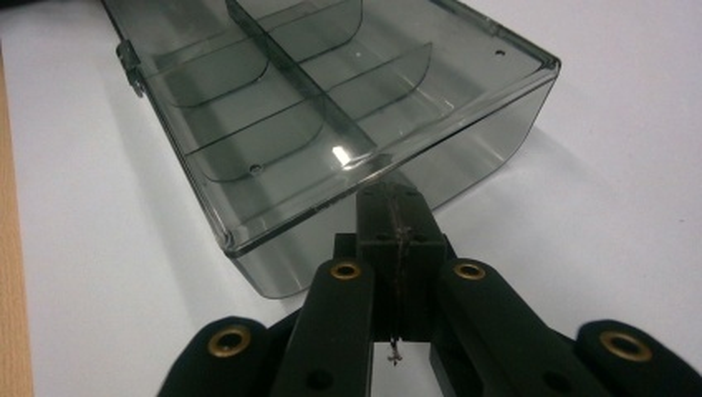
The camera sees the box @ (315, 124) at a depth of 0.167 m.
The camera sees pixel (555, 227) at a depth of 0.139 m.
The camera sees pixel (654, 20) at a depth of 0.213 m.
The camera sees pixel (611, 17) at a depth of 0.218 m.
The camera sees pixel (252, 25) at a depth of 0.200 m.
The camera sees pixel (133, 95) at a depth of 0.200 m.
